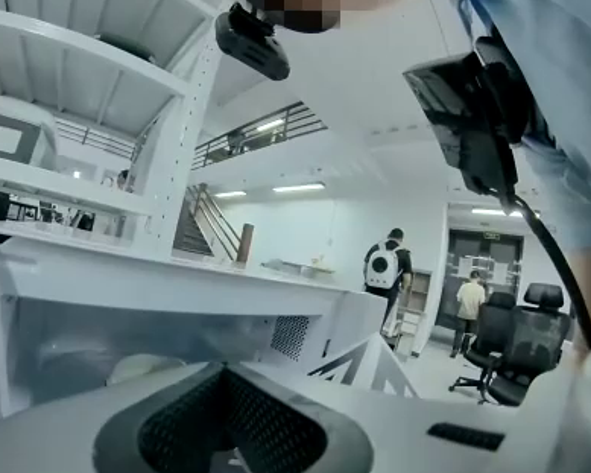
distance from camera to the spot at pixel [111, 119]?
0.773m.
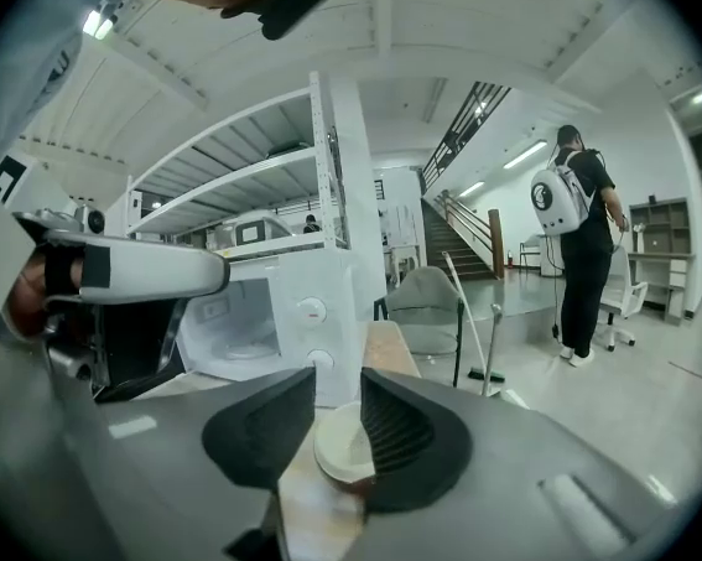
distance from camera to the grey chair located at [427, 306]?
1.168m.
